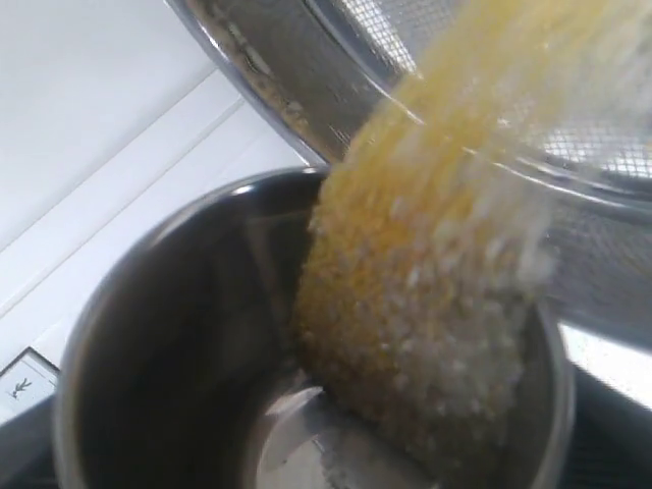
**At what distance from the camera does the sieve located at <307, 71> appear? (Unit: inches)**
Close to 6.8 in.

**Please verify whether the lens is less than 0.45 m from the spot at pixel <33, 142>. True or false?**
false

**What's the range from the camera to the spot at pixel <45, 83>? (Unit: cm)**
Close to 72.1 cm.

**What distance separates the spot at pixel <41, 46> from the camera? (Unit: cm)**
It's about 71.7 cm away.

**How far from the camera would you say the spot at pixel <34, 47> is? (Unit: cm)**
The depth is 71.3 cm.

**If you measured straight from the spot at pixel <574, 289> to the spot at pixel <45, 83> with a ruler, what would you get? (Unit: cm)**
Approximately 77.9 cm.

